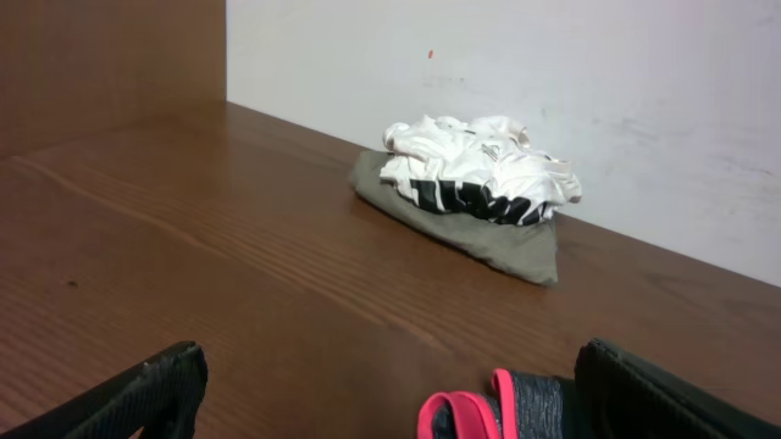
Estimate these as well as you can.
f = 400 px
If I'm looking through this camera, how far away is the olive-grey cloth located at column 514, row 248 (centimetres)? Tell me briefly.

It's 42.7 centimetres away.

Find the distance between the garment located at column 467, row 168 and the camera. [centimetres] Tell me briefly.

It's roughly 43.5 centimetres from the lens.

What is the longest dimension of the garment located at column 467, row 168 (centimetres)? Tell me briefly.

I'd put the garment located at column 467, row 168 at 22.6 centimetres.

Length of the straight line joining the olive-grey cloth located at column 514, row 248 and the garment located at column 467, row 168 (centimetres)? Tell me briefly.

Close to 9.9 centimetres.

